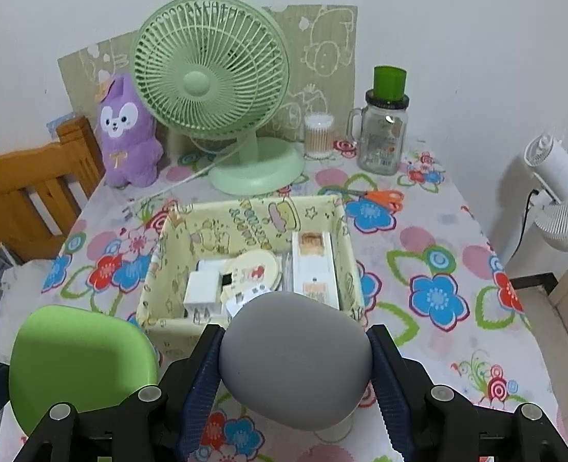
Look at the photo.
Compute the depth of the desk located at (442, 229) in camera coordinates.
[a] 9.8 centimetres
[b] 42.8 centimetres
[c] 20.5 centimetres
[d] 89.3 centimetres
[b]
Along the viewing direction, how far away is the spot at pixel (355, 73)?
[a] 54.2 centimetres
[b] 33.6 centimetres
[a]
Is the spot at pixel (91, 386) in front of the spot at pixel (128, 298), as seen from the camera?
[a] No
[b] Yes
[b]
Find the difference in distance from the camera, the spot at pixel (267, 27) versus the spot at pixel (491, 383).
[a] 10.2 centimetres
[b] 5.0 centimetres
[b]
